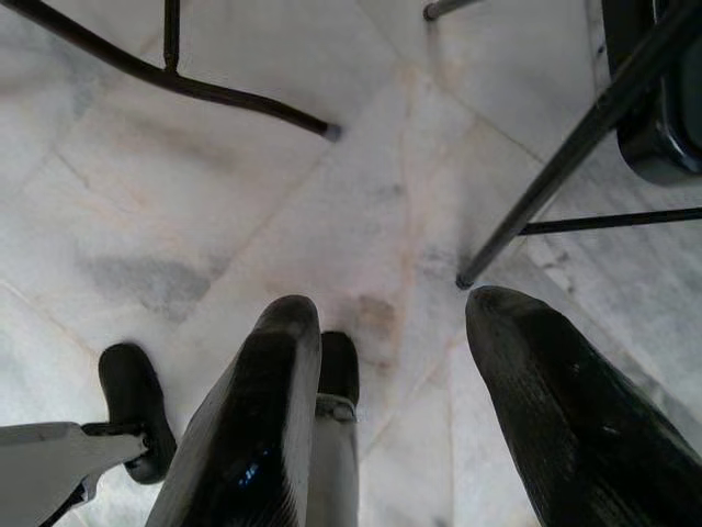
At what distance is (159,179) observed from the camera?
25.56 inches

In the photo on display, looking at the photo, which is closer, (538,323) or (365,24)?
(538,323)

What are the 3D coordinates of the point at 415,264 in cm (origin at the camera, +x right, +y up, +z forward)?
(8.9, -0.7, 63.8)

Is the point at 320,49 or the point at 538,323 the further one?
the point at 320,49

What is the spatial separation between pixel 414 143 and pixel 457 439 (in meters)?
0.427

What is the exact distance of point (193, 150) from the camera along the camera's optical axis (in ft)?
2.141

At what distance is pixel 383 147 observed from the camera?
652 millimetres

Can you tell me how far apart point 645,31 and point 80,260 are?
69.7 cm

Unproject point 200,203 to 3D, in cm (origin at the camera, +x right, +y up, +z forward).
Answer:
(-22.3, 8.1, 64.6)

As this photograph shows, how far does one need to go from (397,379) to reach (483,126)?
1.269ft

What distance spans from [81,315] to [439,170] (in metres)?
0.556

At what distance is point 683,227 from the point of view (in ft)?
2.183

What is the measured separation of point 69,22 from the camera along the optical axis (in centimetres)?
44.8

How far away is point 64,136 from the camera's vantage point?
65.5 cm

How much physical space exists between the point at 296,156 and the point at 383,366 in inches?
12.89

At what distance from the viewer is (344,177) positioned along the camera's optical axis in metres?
0.649

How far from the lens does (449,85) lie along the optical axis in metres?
0.662

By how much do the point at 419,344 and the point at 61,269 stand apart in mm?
526

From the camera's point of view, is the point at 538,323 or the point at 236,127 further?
the point at 236,127

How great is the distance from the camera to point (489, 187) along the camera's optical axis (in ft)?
2.112

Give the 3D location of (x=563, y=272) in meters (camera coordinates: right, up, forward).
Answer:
(0.310, -0.020, 0.653)
